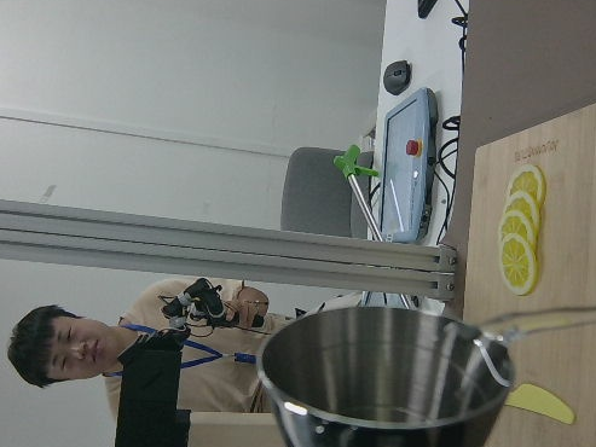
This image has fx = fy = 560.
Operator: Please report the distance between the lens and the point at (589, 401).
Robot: 41.9 centimeters
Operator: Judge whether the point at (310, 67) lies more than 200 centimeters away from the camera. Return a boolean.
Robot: true
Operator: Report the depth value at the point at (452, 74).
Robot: 102.4 centimeters
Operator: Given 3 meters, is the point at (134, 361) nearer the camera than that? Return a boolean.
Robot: true
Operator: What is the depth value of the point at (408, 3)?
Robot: 131.4 centimeters
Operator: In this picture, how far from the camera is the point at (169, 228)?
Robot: 63.4 centimeters
